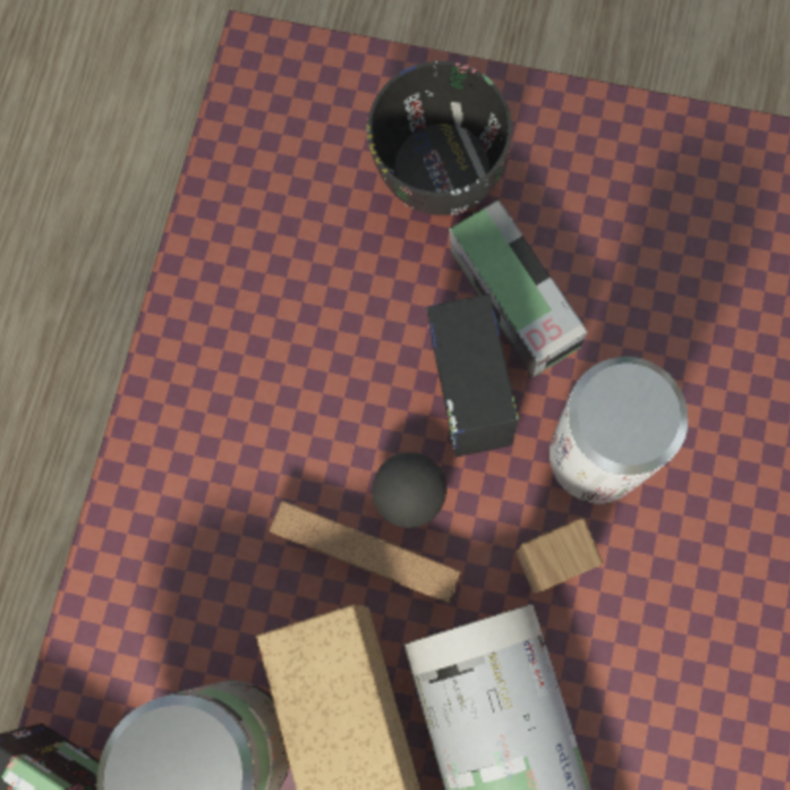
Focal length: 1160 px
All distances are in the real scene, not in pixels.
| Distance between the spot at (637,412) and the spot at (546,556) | 88 millimetres |
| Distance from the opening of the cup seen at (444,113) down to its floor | 57 millimetres |
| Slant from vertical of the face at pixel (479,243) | 90° |
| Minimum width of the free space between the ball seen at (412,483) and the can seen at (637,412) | 58 millimetres |
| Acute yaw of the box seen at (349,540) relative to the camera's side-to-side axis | 22° |
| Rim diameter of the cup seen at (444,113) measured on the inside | 73 millimetres |
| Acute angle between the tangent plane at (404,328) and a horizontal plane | 0° |
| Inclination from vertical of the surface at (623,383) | 90° |
